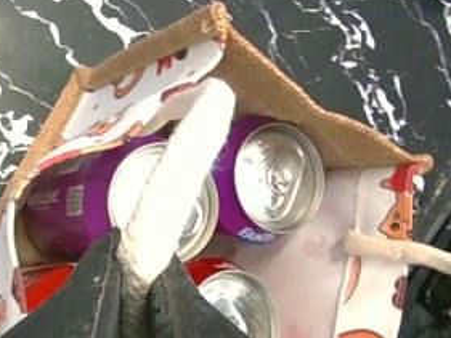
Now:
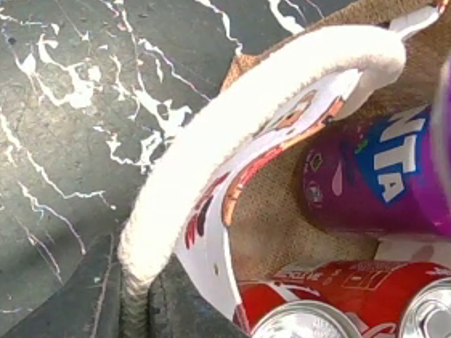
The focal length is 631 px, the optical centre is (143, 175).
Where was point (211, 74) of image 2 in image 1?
[47, 82]
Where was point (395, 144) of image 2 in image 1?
hidden
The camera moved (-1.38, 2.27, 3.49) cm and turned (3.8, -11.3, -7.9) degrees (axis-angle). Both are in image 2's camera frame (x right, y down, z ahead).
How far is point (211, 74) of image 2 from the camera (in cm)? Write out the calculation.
Same point in image 1: (47, 82)
Lens distortion: small
Without the rotation = (47, 82) rotated by (-3.8, 11.3, 7.9) degrees = (183, 121)
Disparity in y = 121 − 74 = 47 px
Pixels from centre = 121 − 175 = -54 px
Depth = (focal length × move down − pixels from centre × move ahead) / disparity = (631 × 2.27 − (-54) × 3.49) / 47 = (1432.37 − (-188.46)) / 47 = 1620.83 / 47 = 34.5 cm
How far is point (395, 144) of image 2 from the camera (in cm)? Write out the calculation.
Same point in image 1: hidden, so can't triangulate
Depth ≈ 27.1 cm
